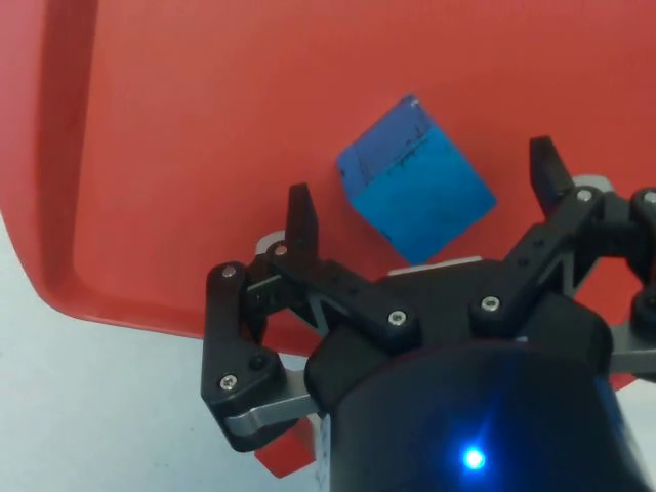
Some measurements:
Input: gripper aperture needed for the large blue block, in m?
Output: 0.049 m
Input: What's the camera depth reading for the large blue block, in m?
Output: 0.266 m
